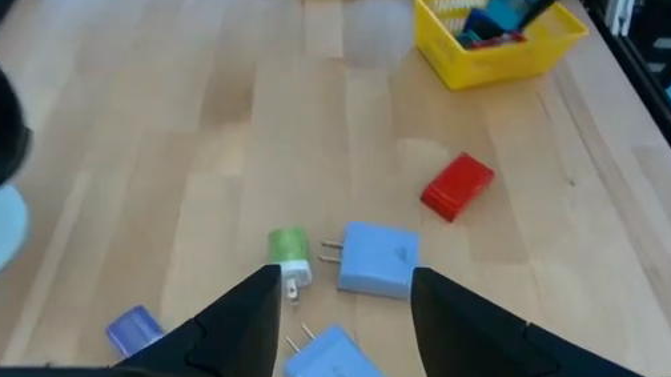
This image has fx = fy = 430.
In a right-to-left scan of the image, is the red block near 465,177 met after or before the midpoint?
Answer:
Before
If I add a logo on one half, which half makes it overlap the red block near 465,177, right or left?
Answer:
Right
